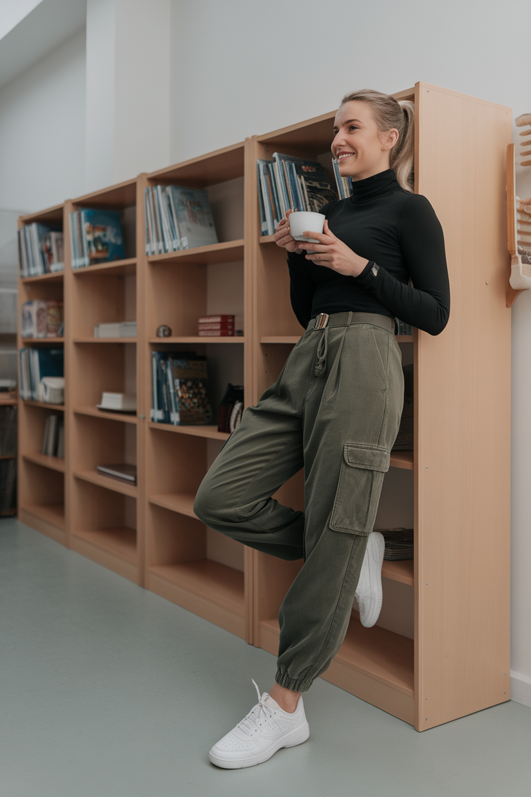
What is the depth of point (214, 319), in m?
2.832
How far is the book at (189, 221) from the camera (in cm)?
298.0
